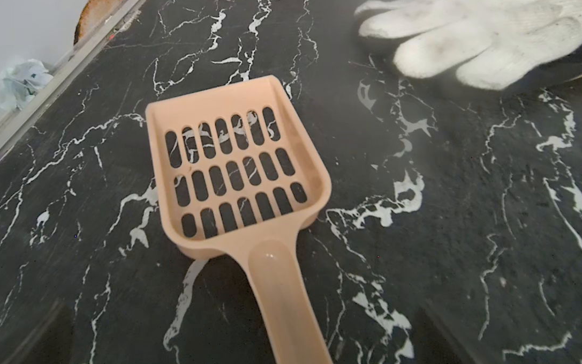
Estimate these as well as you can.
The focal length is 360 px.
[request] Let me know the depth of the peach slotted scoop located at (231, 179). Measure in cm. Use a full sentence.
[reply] The estimated depth of the peach slotted scoop located at (231, 179) from the camera is 21.2 cm.
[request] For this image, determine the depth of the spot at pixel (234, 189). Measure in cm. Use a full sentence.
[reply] The spot at pixel (234, 189) is at a depth of 20.9 cm.
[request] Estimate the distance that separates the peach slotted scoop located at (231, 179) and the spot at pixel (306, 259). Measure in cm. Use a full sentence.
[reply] Measured point to point, the peach slotted scoop located at (231, 179) and the spot at pixel (306, 259) are 6.0 cm apart.
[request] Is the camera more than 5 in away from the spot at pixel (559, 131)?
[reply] yes
